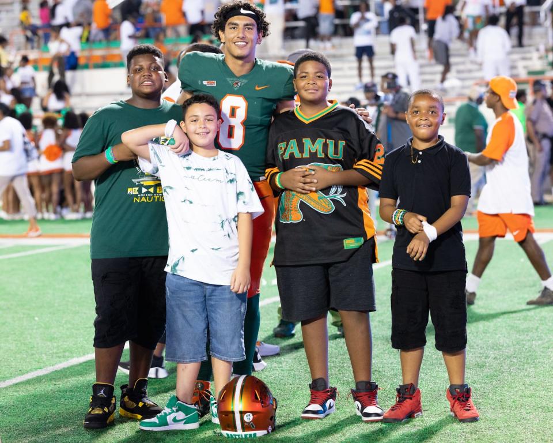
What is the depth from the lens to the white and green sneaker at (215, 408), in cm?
454.3
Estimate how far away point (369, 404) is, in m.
4.531
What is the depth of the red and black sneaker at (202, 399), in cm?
482.8
